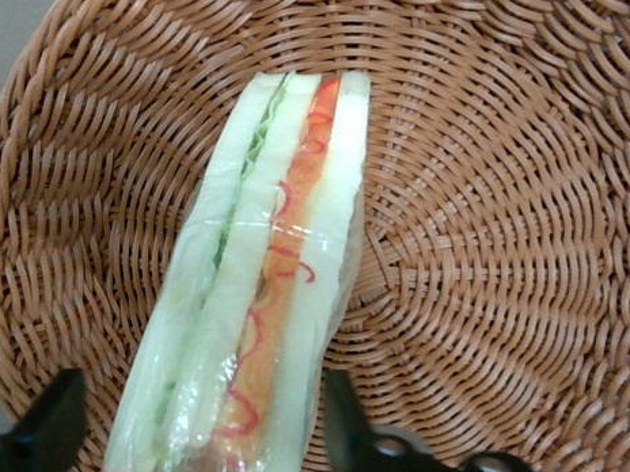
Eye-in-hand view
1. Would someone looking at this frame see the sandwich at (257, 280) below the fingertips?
No.
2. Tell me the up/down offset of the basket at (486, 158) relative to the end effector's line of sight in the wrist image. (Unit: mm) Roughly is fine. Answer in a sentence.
In the tool frame, the up-or-down offset from the tool line to the basket at (486, 158) is 68 mm up.
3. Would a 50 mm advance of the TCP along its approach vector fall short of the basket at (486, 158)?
yes
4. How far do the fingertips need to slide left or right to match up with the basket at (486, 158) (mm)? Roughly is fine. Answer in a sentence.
The left/right gap between the gripper fingers and the basket at (486, 158) measures 111 mm to the right.
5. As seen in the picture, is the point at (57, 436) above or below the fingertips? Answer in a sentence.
The point at (57, 436) appears below the fingertips in the picture.
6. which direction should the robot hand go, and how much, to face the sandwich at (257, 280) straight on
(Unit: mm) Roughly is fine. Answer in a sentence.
To line the gripper up with the sandwich at (257, 280), it should move 15 mm to the right and 37 mm up.
